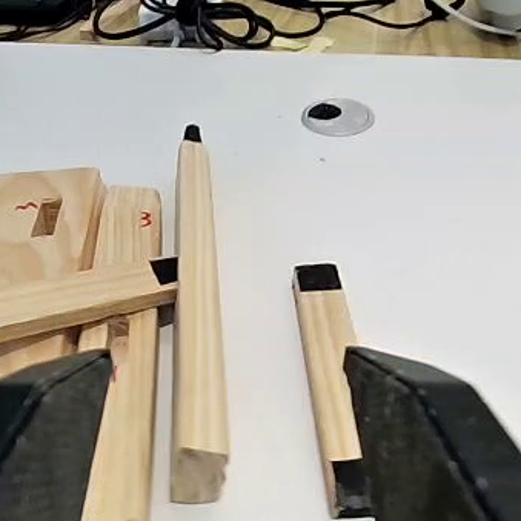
How wide is the wooden bar at [202, 441] from the gripper's point of view? Answer in a sentence.
=> Measured across, the wooden bar at [202, 441] comes to 2.0 cm.
How far is the wooden bar at [202, 441] from me, looking through this camera? Answer in a sentence.
=> In this image, the depth of the wooden bar at [202, 441] is roughly 16.8 cm.
